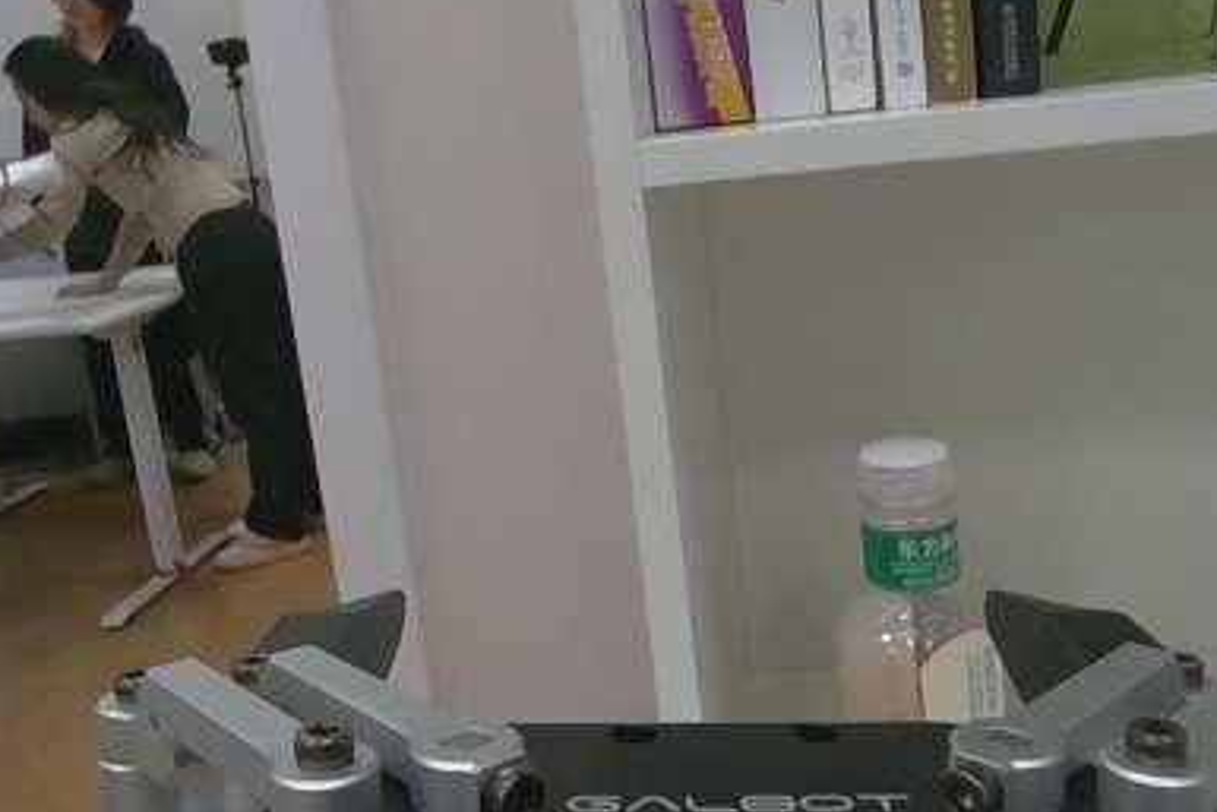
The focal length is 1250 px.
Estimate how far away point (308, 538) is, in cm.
331.2
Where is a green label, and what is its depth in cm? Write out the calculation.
Position in the image: (905, 557)
Edge pixels: (864, 559), (955, 555)
Size in pixels = √((955 − 864)² + (559 − 555)²) = 91 px
Physical size ≈ 3.8 cm
Depth = focal length × physical size ÷ size in pixels = 1250 × 3.8 ÷ 91 = 52.2 cm
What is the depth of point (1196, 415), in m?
0.712
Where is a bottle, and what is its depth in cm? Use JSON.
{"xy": [921, 658], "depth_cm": 51.6}
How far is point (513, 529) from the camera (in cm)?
79.9
